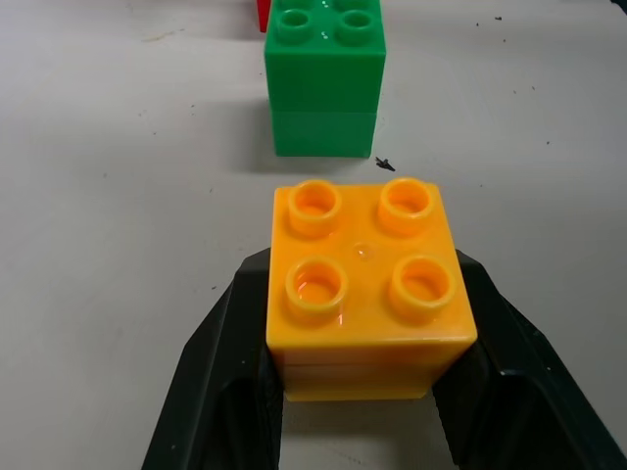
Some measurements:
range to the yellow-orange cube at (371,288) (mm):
66
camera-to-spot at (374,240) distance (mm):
71
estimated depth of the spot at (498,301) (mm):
71
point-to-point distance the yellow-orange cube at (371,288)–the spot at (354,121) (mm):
67
